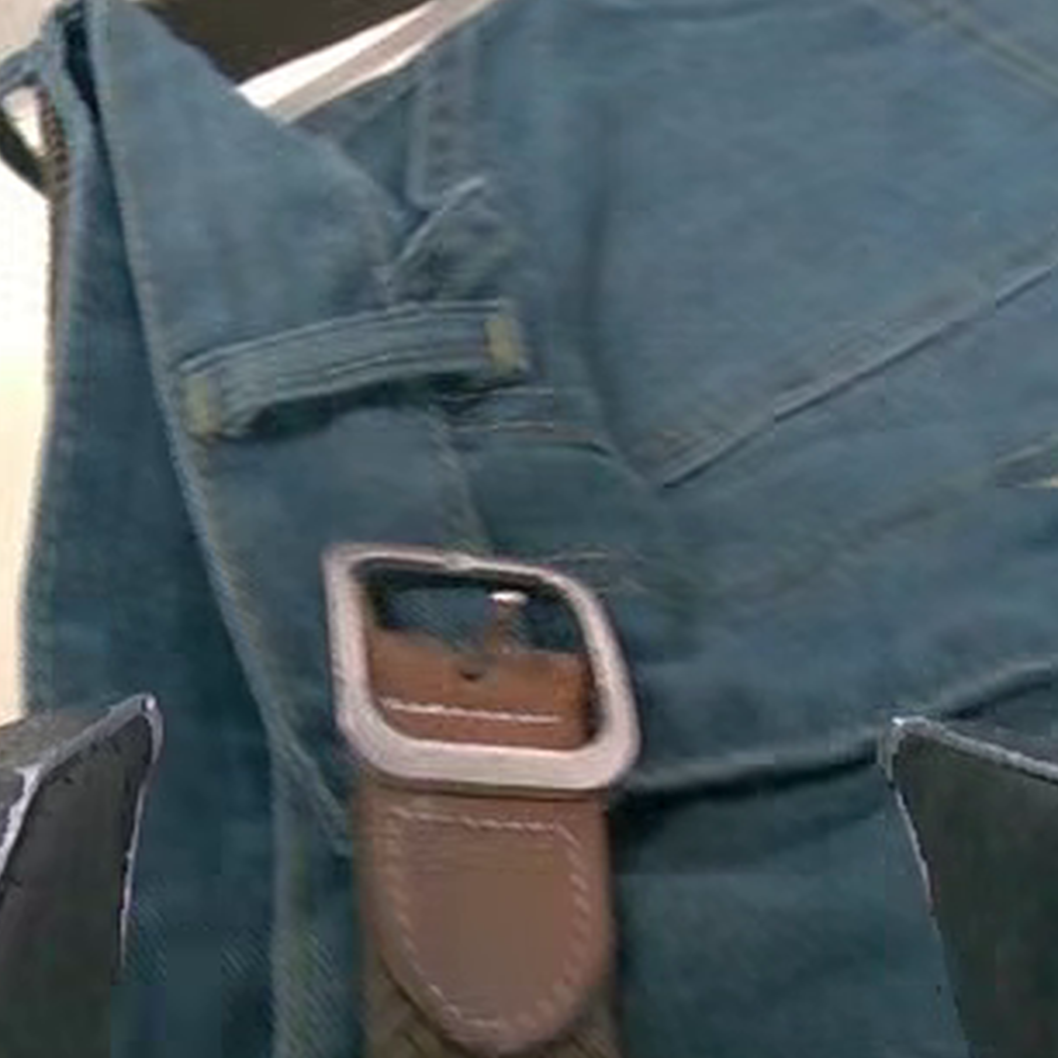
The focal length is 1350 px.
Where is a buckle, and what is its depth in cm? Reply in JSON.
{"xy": [478, 769], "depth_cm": 16.5}
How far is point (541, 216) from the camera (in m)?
0.28
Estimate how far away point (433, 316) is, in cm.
22.3
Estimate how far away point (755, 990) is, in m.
0.17
